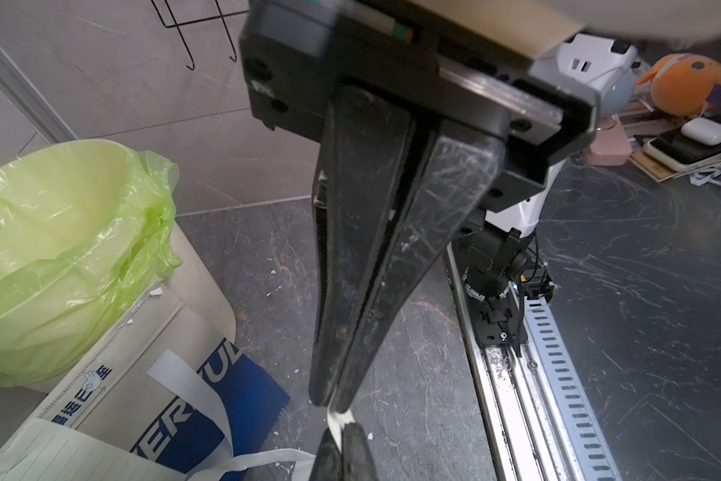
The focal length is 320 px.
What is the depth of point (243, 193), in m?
0.796
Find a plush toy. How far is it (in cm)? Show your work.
Location: (689, 85)
Edges: (664, 57), (709, 108)
Span in the image = √((709 − 664)² + (108 − 57)²) = 68 px
True span ≈ 14.0 cm
Depth = focal length × true span / span in the image = 320 × 14.0 / 68 = 65.9 cm
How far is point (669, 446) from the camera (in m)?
0.383
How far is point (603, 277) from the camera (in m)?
0.514
